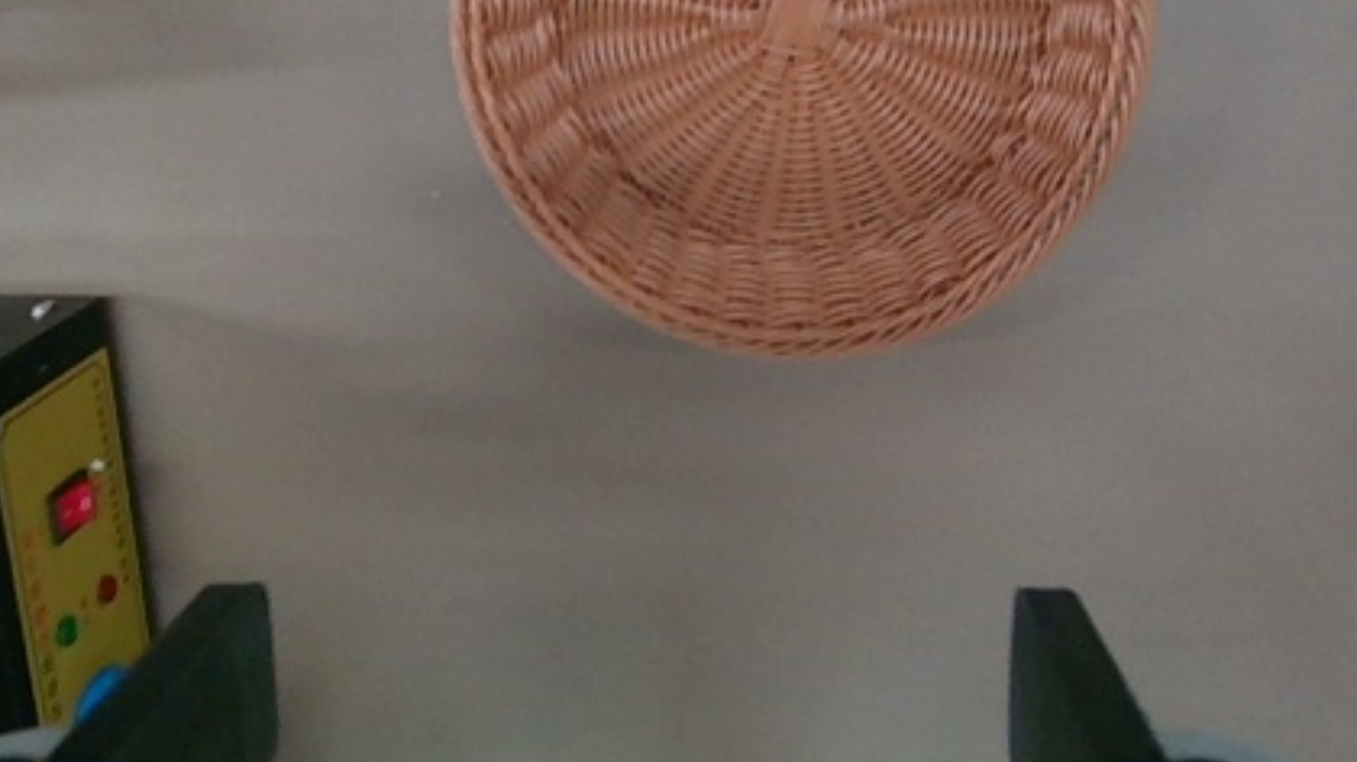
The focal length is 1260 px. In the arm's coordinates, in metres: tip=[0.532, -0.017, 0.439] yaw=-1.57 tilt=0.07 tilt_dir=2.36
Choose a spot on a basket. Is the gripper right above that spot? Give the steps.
Basket: pixel (802, 4)
Going straight down, the gripper lands at: (759, 120)
Gap right in the picture: about 0.020 m
Gap up in the picture: about 0.052 m
Picture right, in the arm's axes = (cos(yaw), sin(yaw)) = (cos(-1.57), sin(-1.57)) = (0.001, -1.000)
Picture up, in the arm's axes = (-sin(yaw), cos(yaw)) = (1.000, 0.001)
Move = gap right * picture right + gap up * picture up = 0.020 * (0.001, -1.000) + 0.052 * (1.000, 0.001) = (0.052, -0.020) m
Target = tip + move = (0.532, -0.017) + (0.052, -0.020) = (0.584, -0.037) m
Distance to move = sqrt(0.052^2 + (-0.020)^2) = 0.056 m
Lined up (within 0.02 m)? 0.056 >= 0.02, so no
